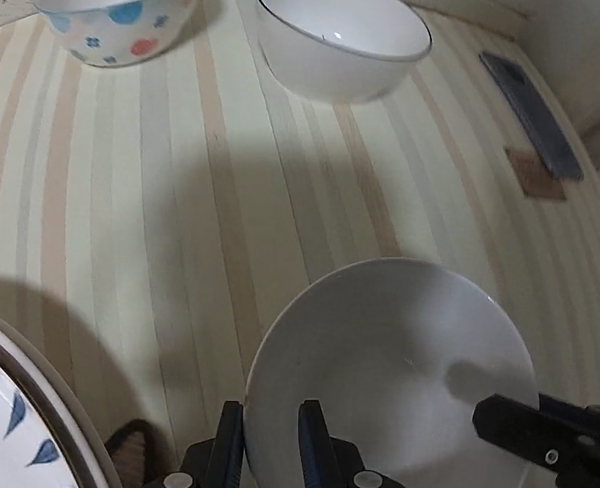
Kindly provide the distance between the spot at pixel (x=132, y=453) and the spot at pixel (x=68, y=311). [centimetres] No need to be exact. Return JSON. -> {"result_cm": 8}
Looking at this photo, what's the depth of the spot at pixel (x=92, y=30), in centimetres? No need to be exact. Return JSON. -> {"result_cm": 16}
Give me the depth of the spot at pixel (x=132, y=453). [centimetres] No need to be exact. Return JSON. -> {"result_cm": 13}
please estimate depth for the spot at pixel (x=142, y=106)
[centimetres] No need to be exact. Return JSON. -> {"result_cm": 20}
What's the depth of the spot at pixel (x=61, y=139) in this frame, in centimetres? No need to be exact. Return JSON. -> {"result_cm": 18}
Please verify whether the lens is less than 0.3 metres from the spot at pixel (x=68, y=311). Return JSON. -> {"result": true}
